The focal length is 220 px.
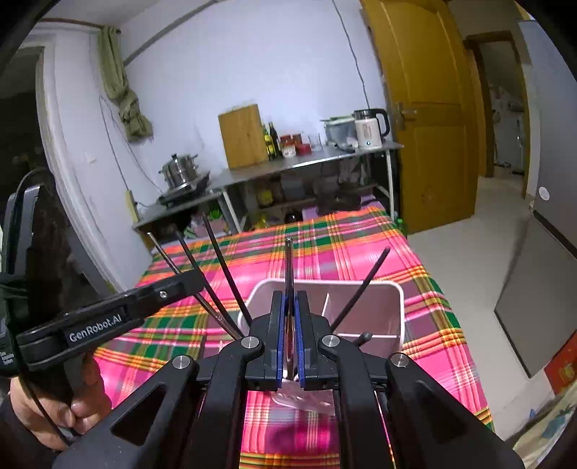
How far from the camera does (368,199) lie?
1.433 metres

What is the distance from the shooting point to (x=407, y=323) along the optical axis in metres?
0.274

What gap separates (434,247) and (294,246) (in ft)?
4.309

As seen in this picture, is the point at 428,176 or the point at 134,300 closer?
the point at 134,300

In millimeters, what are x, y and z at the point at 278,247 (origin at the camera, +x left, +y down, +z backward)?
(20, 14, -552)

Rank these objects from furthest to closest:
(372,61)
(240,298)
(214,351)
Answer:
(372,61) > (214,351) > (240,298)

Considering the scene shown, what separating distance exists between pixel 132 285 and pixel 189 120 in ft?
4.191

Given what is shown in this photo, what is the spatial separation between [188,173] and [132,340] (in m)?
1.212

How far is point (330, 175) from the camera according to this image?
5.080ft

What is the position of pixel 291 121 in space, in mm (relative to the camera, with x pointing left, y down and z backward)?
(-33, -867, -1434)

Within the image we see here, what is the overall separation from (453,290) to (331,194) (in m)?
1.025

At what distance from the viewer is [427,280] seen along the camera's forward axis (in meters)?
0.321

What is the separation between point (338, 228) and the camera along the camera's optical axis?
0.558m

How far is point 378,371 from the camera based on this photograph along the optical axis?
66 mm

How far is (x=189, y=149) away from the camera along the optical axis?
1.518 m

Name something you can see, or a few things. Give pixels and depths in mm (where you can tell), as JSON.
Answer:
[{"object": "steel shelf", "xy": [307, 162], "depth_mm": 1187}, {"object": "white divided bin", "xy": [361, 283]}, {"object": "thin metal utensil", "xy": [289, 267]}, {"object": "chopsticks", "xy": [224, 260]}]

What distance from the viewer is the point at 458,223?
4.786ft

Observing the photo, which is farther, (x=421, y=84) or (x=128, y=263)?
(x=128, y=263)
